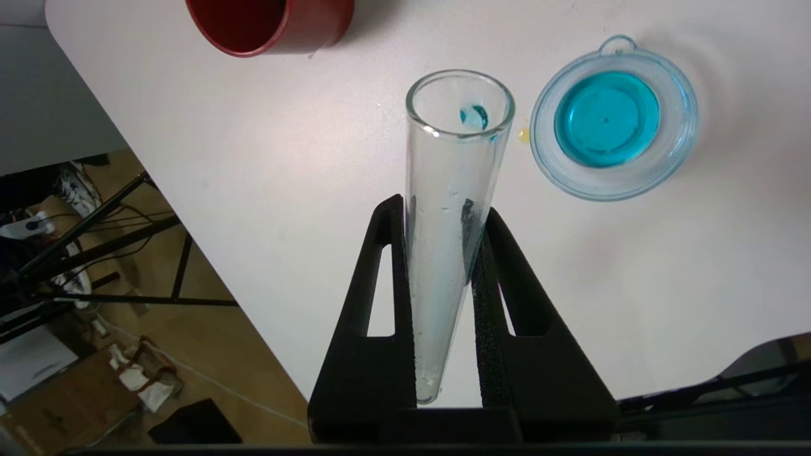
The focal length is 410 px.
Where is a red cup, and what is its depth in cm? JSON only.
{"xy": [251, 27], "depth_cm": 29.0}
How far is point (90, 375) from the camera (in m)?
2.006
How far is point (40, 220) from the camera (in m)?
1.981
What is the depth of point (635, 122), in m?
0.266
